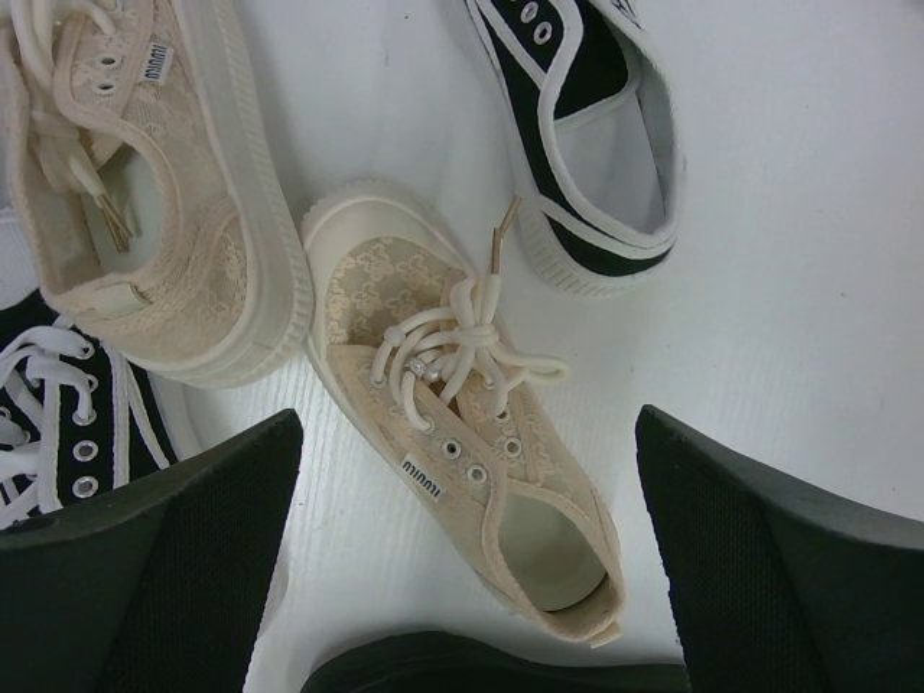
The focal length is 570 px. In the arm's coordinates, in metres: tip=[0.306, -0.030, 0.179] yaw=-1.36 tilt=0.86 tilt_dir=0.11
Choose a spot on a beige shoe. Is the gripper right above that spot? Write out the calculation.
Beige shoe: at (412, 352)
Going straight down, the gripper lands at: (439, 385)
Offset right in the image ≈ -0.011 m
Offset up in the image ≈ 0.015 m
Image right, in the arm's axes = (cos(yaw), sin(yaw)) = (cos(-1.36), sin(-1.36)) = (0.209, -0.978)
Image up, in the arm's axes = (-sin(yaw), cos(yaw)) = (0.978, 0.209)
Move = offset right · image right + offset up · image up = -0.011 · (0.209, -0.978) + 0.015 · (0.978, 0.209) = (0.012, 0.014) m
Goal = tip + move = (0.306, -0.030) + (0.012, 0.014) = (0.318, -0.016) m
Length of the move = √(0.012² + 0.014²) = 0.018 m
Lined up (within 0.02 m)? 0.018 < 0.02, so yes
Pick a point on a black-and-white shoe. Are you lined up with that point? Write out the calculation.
Black-and-white shoe: at (595, 145)
Going straight down, the gripper lands at: (439, 385)
Offset right in the image ≈ 0.085 m
Offset up in the image ≈ 0.122 m
Image right, in the arm's axes = (cos(yaw), sin(yaw)) = (cos(-1.36), sin(-1.36)) = (0.209, -0.978)
Image up, in the arm's axes = (-sin(yaw), cos(yaw)) = (0.978, 0.209)
Move = offset right · image right + offset up · image up = 0.085 · (0.209, -0.978) + 0.122 · (0.978, 0.209) = (0.137, -0.058) m
Goal = tip + move = (0.306, -0.030) + (0.137, -0.058) = (0.443, -0.088) m
Length of the move = √(0.137² + (-0.058)²) = 0.149 m
Lined up (within 0.02 m)? 0.149 ≥ 0.02, so no
